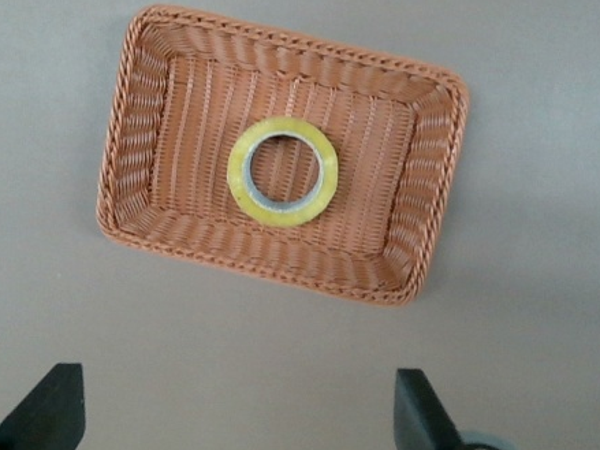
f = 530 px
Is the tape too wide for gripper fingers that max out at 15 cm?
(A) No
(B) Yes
(A) No
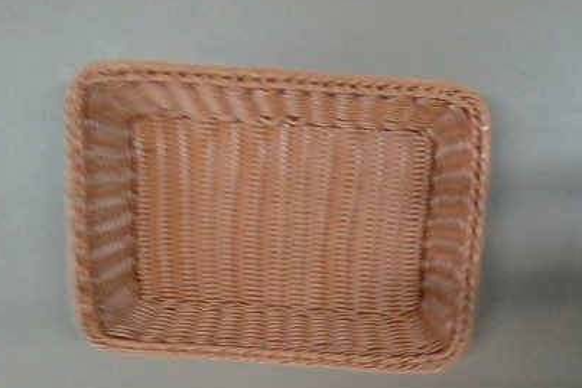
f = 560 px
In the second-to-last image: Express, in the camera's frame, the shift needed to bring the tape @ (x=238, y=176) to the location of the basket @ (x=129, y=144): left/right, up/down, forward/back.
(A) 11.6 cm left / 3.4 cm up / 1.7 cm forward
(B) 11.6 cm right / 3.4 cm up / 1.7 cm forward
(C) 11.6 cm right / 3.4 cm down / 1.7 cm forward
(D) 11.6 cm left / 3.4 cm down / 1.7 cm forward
(A) 11.6 cm left / 3.4 cm up / 1.7 cm forward
